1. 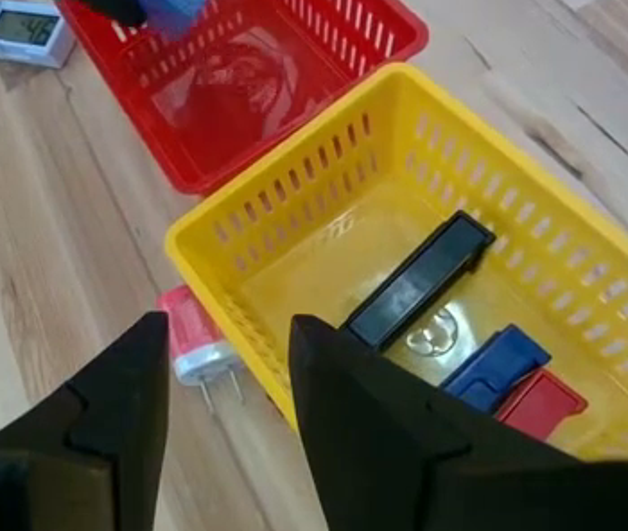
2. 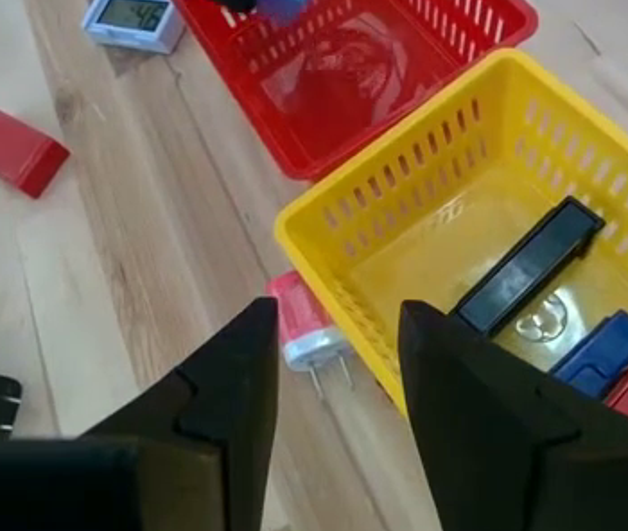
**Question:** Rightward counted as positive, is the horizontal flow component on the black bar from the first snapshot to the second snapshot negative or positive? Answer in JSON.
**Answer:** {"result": "positive"}

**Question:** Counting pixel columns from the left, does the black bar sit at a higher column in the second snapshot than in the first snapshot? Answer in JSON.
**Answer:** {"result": "yes"}

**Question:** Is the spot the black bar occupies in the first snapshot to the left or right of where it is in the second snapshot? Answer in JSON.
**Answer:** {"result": "left"}

